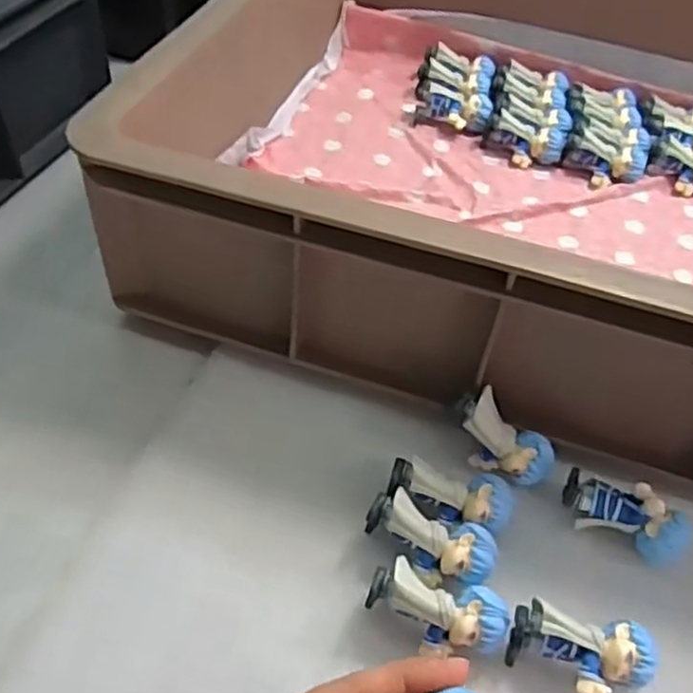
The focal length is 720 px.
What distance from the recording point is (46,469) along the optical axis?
0.383 meters

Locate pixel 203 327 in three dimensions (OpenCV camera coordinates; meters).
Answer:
(-0.088, -0.012, 0.448)

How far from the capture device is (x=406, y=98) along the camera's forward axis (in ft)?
2.025

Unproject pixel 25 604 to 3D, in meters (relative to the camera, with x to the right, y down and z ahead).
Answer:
(-0.147, 0.118, 0.330)

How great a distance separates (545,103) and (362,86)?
0.153 meters

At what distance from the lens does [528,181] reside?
0.559m

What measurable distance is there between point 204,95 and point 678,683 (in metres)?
0.405

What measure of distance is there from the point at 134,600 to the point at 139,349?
14.8cm

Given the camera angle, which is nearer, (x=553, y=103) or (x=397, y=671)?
(x=397, y=671)

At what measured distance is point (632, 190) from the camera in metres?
0.552

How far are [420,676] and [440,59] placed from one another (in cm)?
50.5

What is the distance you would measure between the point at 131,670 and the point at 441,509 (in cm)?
16.0

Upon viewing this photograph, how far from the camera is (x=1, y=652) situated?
31.4cm

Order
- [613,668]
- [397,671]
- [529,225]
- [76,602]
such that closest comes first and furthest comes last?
[397,671]
[613,668]
[76,602]
[529,225]

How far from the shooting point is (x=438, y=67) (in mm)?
601

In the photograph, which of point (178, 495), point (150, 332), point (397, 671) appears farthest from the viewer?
point (150, 332)

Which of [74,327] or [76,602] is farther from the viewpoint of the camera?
[74,327]

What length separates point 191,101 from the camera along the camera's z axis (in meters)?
0.427

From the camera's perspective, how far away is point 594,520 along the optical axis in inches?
14.08

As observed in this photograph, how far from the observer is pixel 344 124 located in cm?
58.7

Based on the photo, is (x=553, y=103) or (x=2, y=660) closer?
(x=2, y=660)

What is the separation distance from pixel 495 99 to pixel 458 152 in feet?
0.189

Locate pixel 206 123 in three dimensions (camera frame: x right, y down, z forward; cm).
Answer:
(-8.7, -13.9, 45.4)
